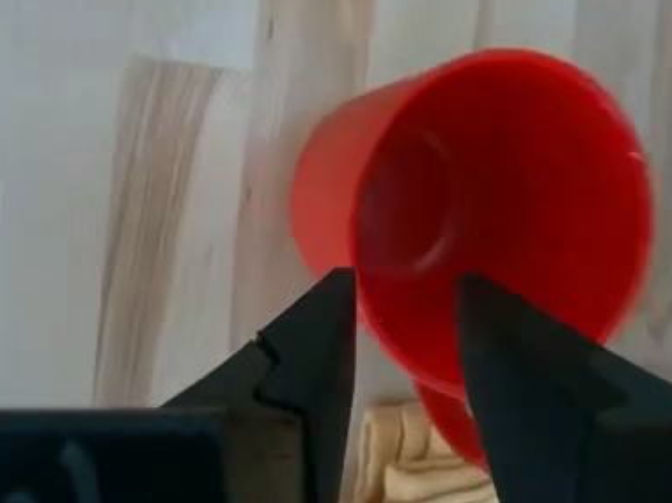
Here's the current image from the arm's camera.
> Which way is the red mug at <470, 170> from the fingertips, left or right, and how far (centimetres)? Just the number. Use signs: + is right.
3.2
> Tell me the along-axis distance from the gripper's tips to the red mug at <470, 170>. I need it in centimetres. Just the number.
10.7
